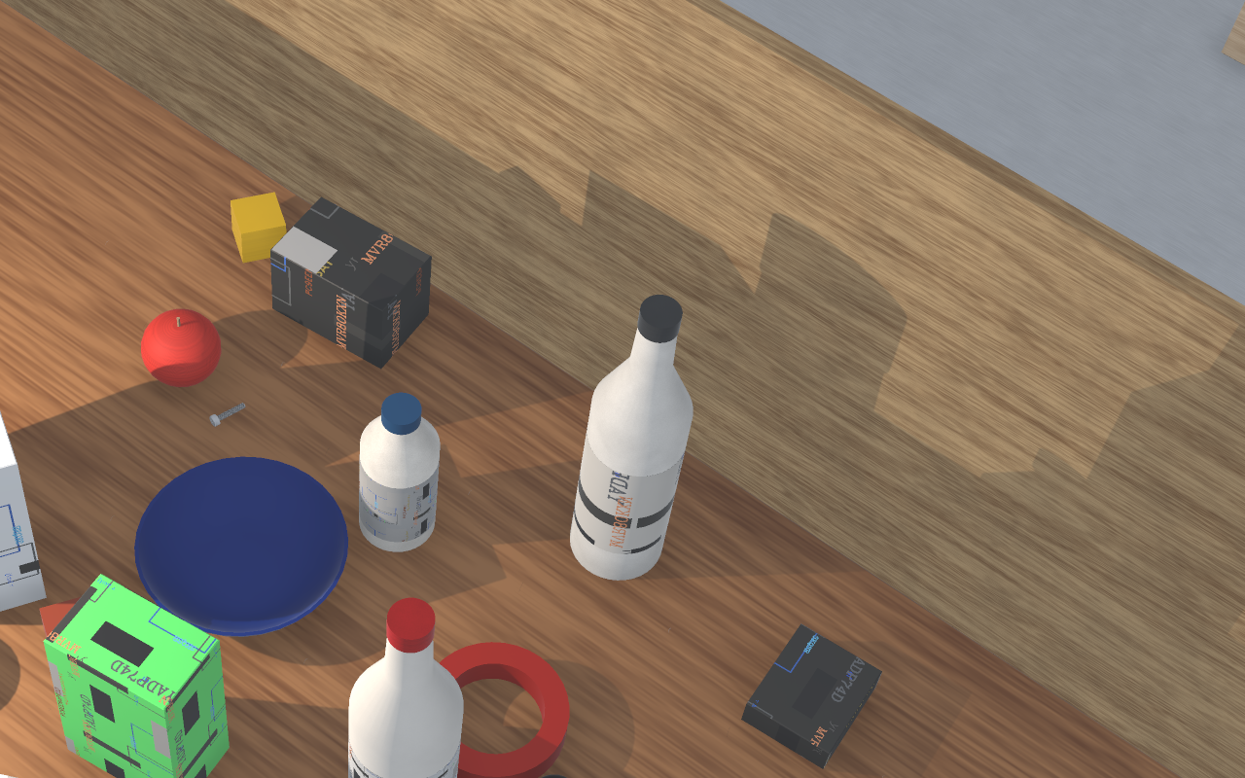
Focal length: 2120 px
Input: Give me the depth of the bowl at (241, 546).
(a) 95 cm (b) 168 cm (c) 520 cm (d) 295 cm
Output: b
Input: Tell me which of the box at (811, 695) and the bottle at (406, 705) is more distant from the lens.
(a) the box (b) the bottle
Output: a
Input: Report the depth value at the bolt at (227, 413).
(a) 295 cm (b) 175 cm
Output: b
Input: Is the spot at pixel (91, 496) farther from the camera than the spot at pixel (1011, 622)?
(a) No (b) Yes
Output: a
